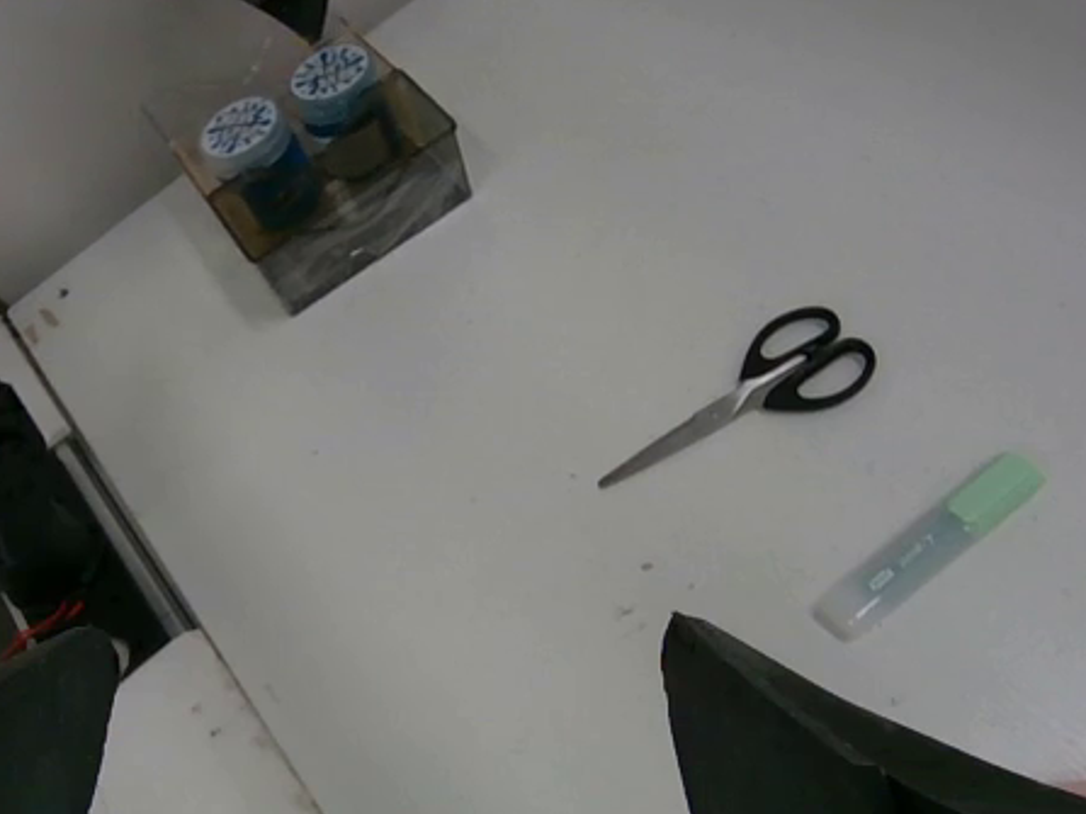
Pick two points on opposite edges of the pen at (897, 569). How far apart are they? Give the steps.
Real span ≈ 12.1 cm
Edges: (825, 627), (1030, 464)
Span in pixels = √((1030 − 825)² + (627 − 464)²) = 262 px
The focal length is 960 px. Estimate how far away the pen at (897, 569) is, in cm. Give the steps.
Distance = focal length × real span / span in pixels = 960 × 12.1 / 262 = 44.3 cm
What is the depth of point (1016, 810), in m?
0.07
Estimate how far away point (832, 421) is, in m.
0.49
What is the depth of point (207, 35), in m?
0.77
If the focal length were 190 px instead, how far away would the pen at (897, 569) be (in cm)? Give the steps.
Distance = focal length × real span / span in pixels = 190 × 12.1 / 262 = 8.8 cm
